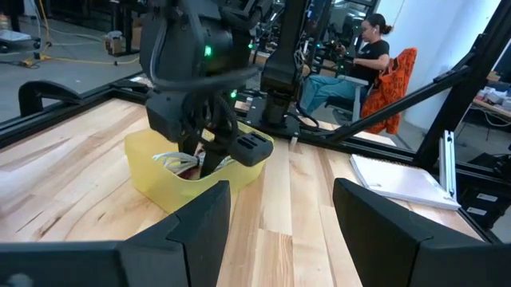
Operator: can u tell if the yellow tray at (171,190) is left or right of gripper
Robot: Left.
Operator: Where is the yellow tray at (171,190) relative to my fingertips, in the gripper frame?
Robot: Left 4.2 in, then down 3.6 in, then forward 6.2 in.
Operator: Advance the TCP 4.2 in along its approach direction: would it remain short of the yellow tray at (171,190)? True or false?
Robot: True.
